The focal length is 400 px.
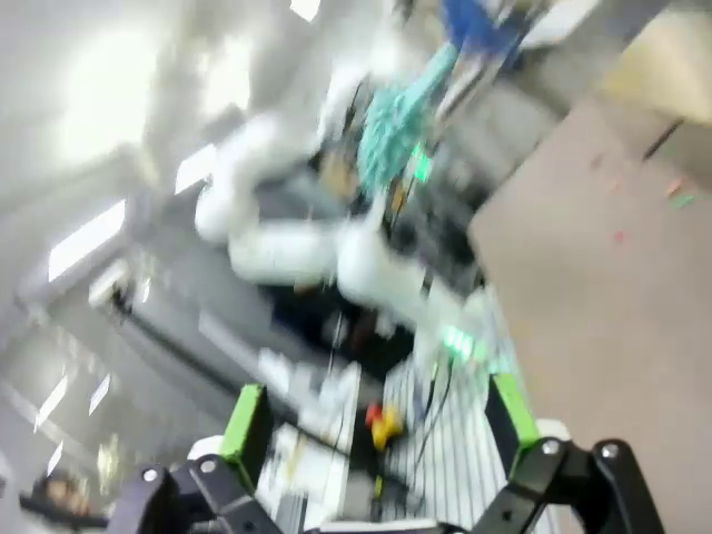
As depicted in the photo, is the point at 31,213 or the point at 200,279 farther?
the point at 200,279

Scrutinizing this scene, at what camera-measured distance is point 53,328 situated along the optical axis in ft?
8.64

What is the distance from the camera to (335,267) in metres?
0.87

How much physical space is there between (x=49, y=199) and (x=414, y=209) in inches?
92.00

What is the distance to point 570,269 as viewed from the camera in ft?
1.91

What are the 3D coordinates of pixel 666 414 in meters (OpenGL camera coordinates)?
(0.315, -0.140, -0.301)

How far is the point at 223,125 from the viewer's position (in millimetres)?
4172

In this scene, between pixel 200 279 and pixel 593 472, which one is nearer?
pixel 593 472

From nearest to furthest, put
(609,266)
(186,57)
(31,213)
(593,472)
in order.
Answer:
(593,472) < (609,266) < (31,213) < (186,57)

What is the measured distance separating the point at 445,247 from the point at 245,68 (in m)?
2.81

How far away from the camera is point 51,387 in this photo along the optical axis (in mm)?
2378

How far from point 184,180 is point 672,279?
467.5 cm

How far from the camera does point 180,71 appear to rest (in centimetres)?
254.9

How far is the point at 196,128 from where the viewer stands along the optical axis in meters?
3.57

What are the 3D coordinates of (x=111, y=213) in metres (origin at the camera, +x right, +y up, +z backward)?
(-2.147, 0.552, -3.037)

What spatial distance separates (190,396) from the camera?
319.7 centimetres

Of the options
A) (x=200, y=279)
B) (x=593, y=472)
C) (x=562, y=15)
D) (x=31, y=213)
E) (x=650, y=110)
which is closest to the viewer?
(x=593, y=472)

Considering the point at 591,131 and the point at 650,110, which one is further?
the point at 591,131

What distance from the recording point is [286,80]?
531.3 cm

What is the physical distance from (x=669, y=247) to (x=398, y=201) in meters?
2.03

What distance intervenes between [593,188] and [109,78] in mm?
2444

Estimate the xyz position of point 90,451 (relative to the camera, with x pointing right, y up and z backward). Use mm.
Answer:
(-1977, -1304, -2314)

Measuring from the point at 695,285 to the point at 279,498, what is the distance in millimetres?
1094
